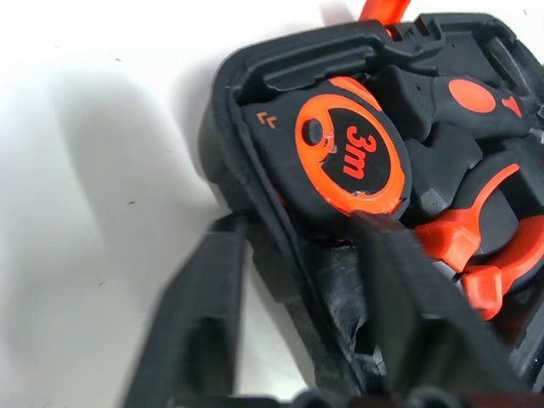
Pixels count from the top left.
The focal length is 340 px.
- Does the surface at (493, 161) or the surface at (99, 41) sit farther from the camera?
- The surface at (493, 161).
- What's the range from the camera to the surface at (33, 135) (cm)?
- Around 10.0 cm.
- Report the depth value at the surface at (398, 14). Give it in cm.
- Around 16.3 cm.
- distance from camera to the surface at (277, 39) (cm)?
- Around 11.5 cm.
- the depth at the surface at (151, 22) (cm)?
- Around 12.9 cm.
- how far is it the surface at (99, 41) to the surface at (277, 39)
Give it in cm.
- Around 6.3 cm.
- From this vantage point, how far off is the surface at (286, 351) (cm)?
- Around 11.2 cm.
